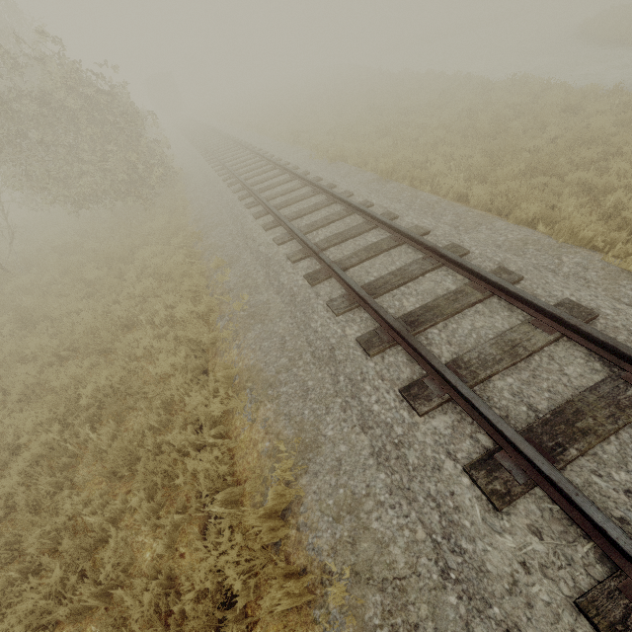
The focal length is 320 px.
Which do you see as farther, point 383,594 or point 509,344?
point 509,344

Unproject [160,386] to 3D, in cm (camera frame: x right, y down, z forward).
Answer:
(-251, 114, 511)

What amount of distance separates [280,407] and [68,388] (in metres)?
4.22

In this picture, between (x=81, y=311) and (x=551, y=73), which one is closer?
(x=81, y=311)

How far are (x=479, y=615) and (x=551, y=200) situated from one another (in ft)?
23.7

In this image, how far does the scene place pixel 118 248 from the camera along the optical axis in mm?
9445

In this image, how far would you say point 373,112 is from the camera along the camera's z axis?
54.1 feet

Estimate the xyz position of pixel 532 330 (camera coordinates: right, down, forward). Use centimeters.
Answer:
(255, 17, 372)

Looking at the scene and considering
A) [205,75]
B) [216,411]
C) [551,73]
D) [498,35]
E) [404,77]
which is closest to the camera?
[216,411]

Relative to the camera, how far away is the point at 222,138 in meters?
20.0

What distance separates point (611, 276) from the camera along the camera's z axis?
433 cm

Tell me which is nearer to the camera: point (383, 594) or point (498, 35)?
point (383, 594)

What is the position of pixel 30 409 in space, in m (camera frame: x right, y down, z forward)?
(-4.81, 1.57, 5.32)

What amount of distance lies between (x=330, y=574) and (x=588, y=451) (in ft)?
8.03

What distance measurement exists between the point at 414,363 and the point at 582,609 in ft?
7.49

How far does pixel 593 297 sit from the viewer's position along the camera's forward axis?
3986 millimetres

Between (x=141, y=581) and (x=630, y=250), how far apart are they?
24.6ft

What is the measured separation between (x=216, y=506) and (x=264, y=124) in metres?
22.4

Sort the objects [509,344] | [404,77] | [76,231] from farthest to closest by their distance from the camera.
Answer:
[404,77], [76,231], [509,344]

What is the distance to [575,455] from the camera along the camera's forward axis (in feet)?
8.79

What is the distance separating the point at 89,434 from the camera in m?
4.96

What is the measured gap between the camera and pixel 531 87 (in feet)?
40.8

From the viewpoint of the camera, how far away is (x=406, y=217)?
21.8ft
